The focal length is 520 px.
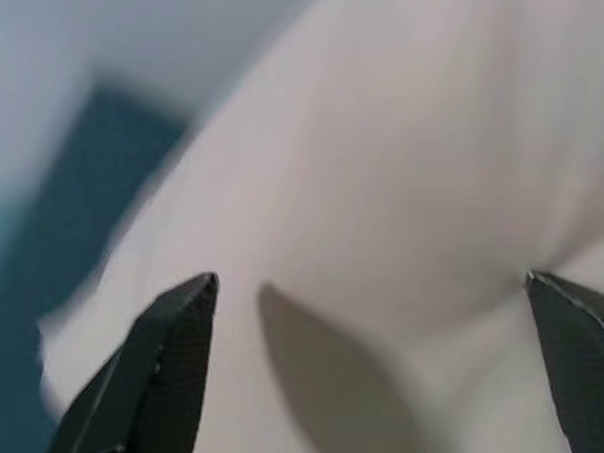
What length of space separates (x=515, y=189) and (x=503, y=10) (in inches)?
1.32

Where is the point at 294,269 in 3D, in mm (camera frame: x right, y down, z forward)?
(-2, 10, 121)

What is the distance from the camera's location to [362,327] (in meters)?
0.116

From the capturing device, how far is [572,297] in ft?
0.285

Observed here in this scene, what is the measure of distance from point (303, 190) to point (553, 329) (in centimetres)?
5.9

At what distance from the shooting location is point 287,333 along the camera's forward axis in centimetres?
12.2

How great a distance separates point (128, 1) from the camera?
33.28 inches

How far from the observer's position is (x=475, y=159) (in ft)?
0.331

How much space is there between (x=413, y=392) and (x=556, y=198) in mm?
53

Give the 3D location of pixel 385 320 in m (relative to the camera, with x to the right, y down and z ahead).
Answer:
(0.018, 0.020, 0.113)

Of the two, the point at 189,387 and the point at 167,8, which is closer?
the point at 189,387

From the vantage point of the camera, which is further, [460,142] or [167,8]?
[167,8]

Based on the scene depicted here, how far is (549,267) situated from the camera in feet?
0.336

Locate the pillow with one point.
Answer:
(432, 178)

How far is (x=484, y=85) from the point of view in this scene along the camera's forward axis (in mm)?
98

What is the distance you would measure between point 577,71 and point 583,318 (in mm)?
44

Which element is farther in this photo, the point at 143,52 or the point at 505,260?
the point at 143,52

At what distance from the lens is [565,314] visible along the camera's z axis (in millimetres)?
88
